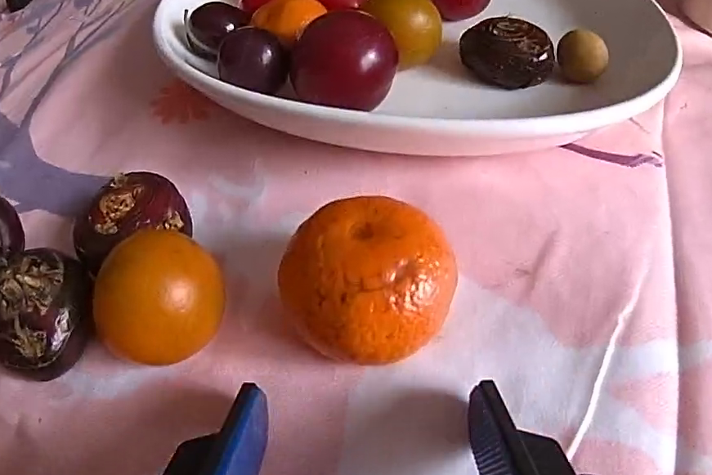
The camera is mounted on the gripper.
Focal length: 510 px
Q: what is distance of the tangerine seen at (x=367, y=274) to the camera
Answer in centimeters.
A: 11.5 cm
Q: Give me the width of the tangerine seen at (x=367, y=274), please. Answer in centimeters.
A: 4.2 cm
